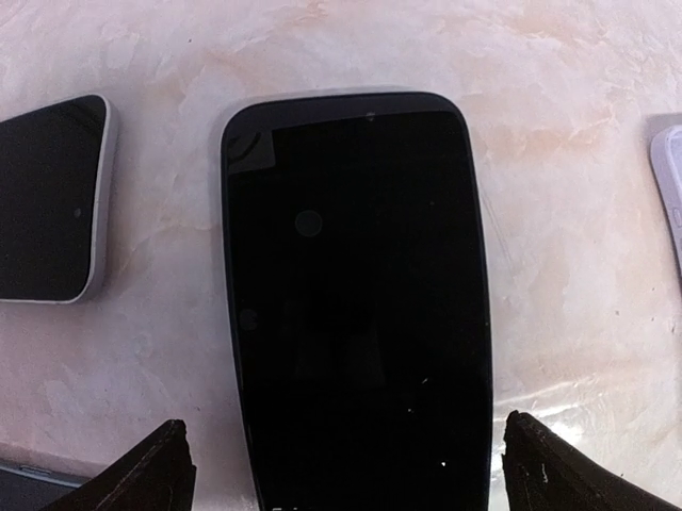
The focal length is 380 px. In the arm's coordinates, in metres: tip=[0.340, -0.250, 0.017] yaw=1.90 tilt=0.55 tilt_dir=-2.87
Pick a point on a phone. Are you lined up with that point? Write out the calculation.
Phone: pixel (356, 256)
Spot straight below the gripper: (346, 436)
Offset right in the picture ≈ 0.004 m
Offset up in the picture ≈ 0.052 m
Picture right, in the arm's axes = (cos(yaw), sin(yaw)) = (cos(1.90), sin(1.90)) = (-0.323, 0.946)
Picture up, in the arm's axes = (-sin(yaw), cos(yaw)) = (-0.946, -0.323)
Move = offset right × picture right + offset up × picture up = 0.004 × (-0.323, 0.946) + 0.052 × (-0.946, -0.323) = (-0.050, -0.013) m
New position = tip + move = (0.340, -0.250) + (-0.050, -0.013) = (0.290, -0.263) m
Length of the move = √((-0.050)² + (-0.013)²) = 0.052 m
Lined up (within 0.02 m)? 0.052 ≥ 0.02, so no
